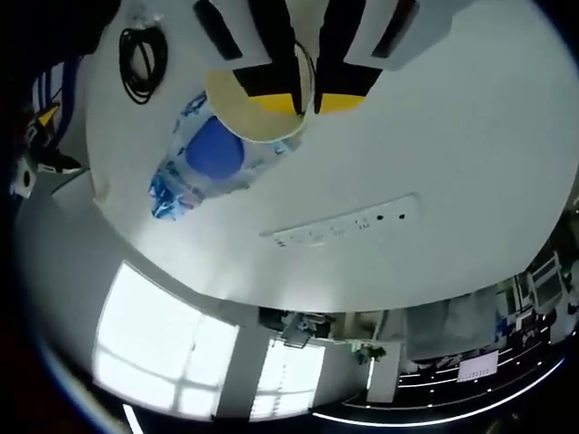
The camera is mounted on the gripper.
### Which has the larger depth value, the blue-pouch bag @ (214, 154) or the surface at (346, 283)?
the surface at (346, 283)

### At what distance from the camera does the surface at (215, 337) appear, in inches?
71.0 inches

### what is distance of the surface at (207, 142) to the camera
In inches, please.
8.4 inches

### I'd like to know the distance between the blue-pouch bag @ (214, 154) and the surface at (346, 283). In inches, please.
17.0 inches

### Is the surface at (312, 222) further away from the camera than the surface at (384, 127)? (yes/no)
yes

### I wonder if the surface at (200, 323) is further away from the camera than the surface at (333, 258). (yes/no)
yes

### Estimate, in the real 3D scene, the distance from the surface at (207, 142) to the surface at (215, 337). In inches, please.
99.6 inches

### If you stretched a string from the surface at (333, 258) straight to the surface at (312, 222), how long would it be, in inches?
4.7 inches

